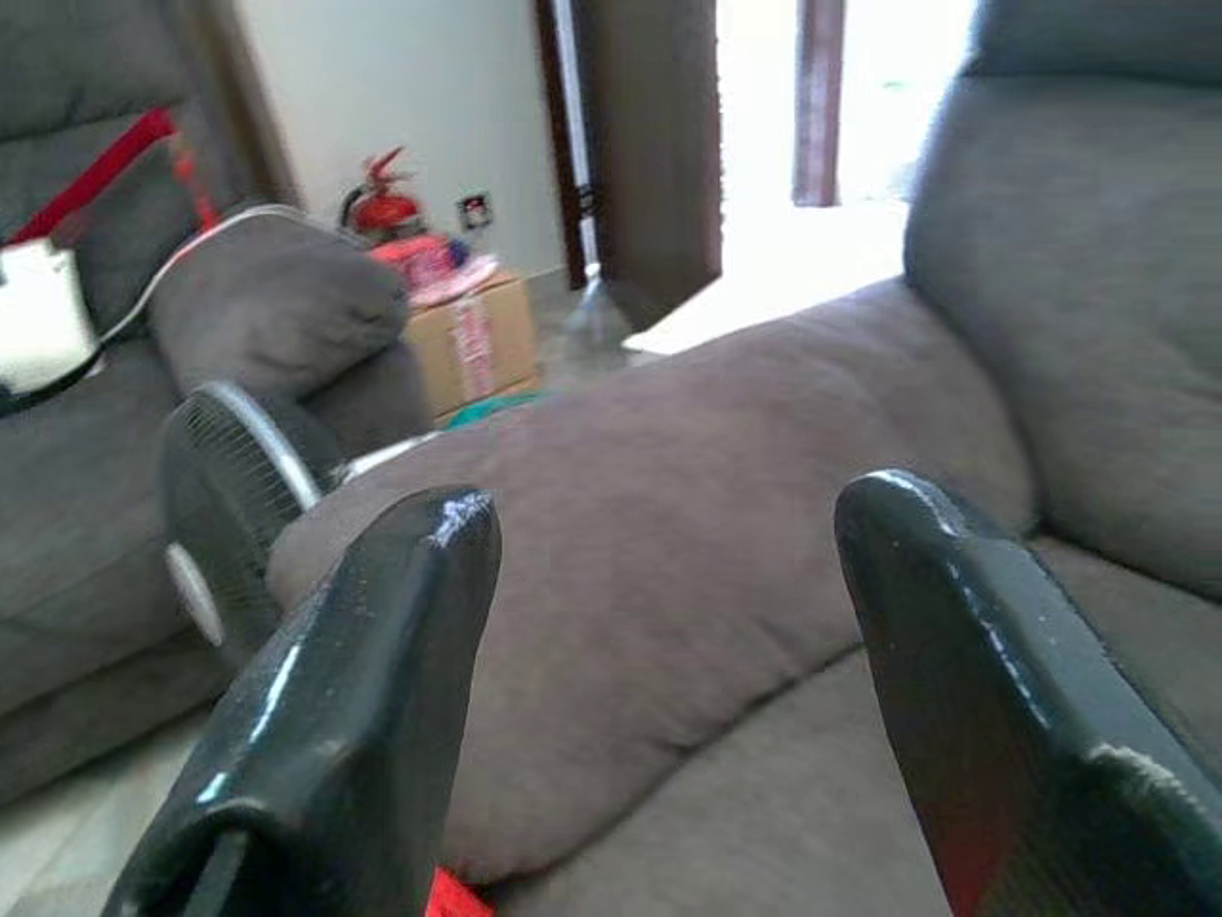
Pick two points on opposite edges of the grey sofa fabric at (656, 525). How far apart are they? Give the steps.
Actual size: about 24.4 cm
Edge pixels: (573, 395), (765, 696)
Size in the image = sqrt((765 - 573)^2 + (696 - 395)^2) = 357 px
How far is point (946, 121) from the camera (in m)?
0.675
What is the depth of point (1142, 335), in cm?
52.7
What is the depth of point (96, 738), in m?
0.922
